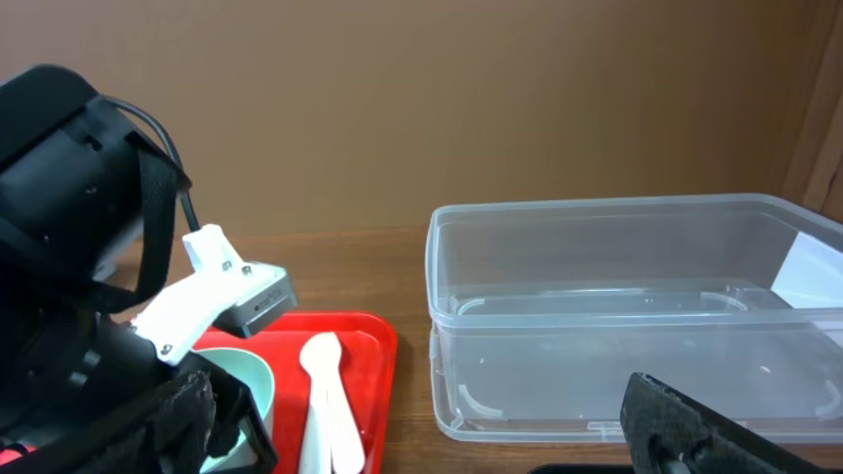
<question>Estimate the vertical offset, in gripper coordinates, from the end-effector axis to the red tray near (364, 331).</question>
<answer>It's 17.8 cm down in the gripper's frame.</answer>
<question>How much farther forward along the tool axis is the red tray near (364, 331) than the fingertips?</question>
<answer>25.7 cm along the approach axis.</answer>
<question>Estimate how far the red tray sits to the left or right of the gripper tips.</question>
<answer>My estimate is 5.2 cm to the left.</answer>
